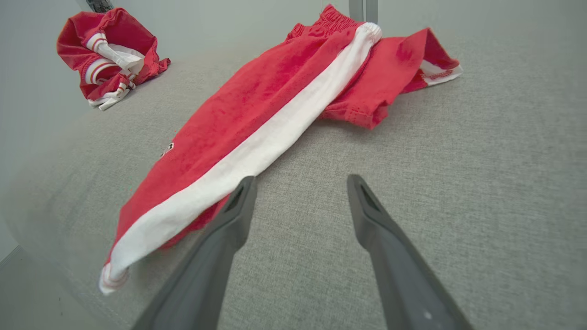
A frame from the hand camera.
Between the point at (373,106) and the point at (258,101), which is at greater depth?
point at (258,101)
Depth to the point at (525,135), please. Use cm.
15.0
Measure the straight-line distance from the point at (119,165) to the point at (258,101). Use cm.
19.4
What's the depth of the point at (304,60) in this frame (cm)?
22.7
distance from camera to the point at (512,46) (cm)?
22.8
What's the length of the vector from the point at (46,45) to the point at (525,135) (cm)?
110.0
